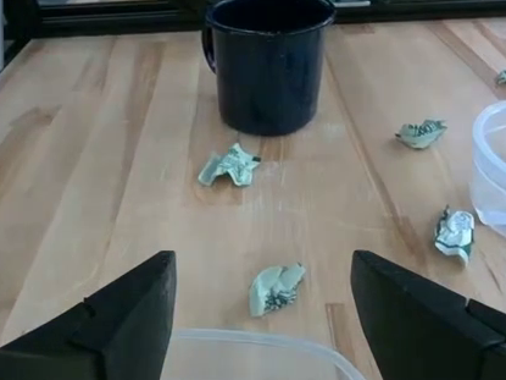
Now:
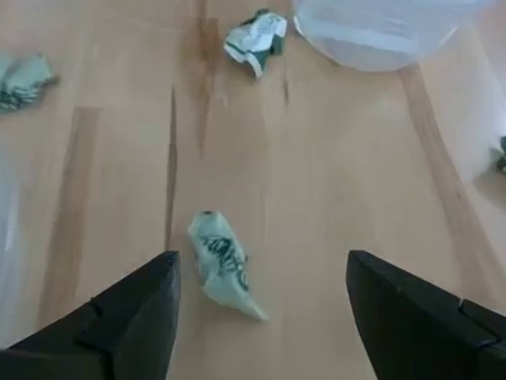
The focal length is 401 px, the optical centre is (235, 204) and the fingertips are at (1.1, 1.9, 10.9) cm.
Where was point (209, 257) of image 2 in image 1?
out of view
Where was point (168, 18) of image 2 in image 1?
[369, 220]
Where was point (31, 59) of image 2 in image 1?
[292, 267]
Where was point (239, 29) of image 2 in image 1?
[442, 228]
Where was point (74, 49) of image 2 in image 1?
[306, 253]
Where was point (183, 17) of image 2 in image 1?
[380, 218]
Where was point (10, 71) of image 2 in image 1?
[278, 279]
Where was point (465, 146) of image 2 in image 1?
out of view
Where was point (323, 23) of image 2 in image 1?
[505, 214]
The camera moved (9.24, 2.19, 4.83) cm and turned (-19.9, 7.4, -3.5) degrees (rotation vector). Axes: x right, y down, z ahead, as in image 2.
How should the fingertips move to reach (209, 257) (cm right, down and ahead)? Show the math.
In image 1: out of view, so can't triangulate
Estimated depth ≈ 15.2 cm
Right of the camera = (x − centre x) × depth ÷ focal length = (209 − 235) × 15.2 ÷ 401 = -1.0 cm
Down from the camera = (y − centre y) × depth ÷ focal length = (257 − 204) × 15.2 ÷ 401 = 2.0 cm
Offset = (right, down, depth) − fingertips = (-1.0, 2.0, 15.2) − (1.1, 1.9, 10.9) = (-2.1, 0.1, 4.3) cm
Between the fingers? no
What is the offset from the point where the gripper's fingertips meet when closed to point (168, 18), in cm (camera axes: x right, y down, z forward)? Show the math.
In image 1: (369, 220)
Lens distortion: small
With the camera's turn undone = (369, 220) rotated by (19.9, -7.4, 3.5) degrees = (321, 85)
Parallax in x = 321 − 168 = 153 px
Pixels from centre = 321 − 235 = 86 px
Depth = (focal length × move right − pixels from centre × move ahead) ÷ parallax = (401 × 9.24 − 86 × 4.83) ÷ 153 = (3705.24 − 415.38) ÷ 153 = 3289.86 ÷ 153 = 21.5 cm
Right of the camera = (x − centre x) × depth ÷ focal length = (168 − 235) × 21.5 ÷ 401 = -3.6 cm
Down from the camera = (y − centre y) × depth ÷ focal length = (18 − 204) × 21.5 ÷ 401 = -10.0 cm
Offset = (right, down, depth) − fingertips = (-3.6, -10.0, 21.5) − (1.1, 1.9, 10.9) = (-4.7, -11.9, 10.6) cm
Between the fingers? no
